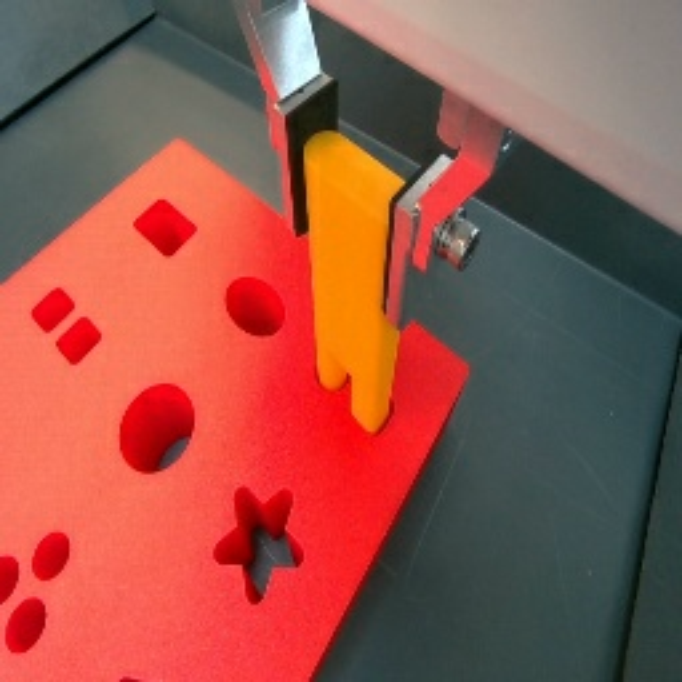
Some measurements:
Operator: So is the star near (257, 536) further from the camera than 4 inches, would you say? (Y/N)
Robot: Y
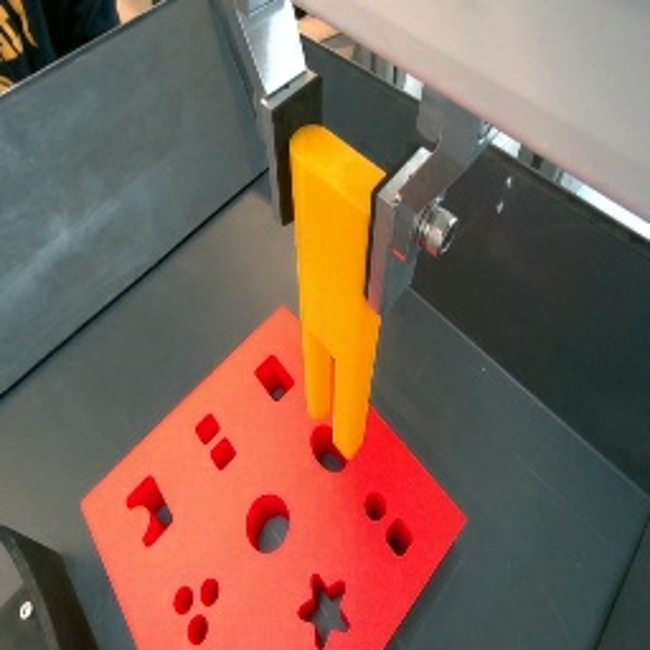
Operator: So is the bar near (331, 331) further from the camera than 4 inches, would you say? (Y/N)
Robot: Y
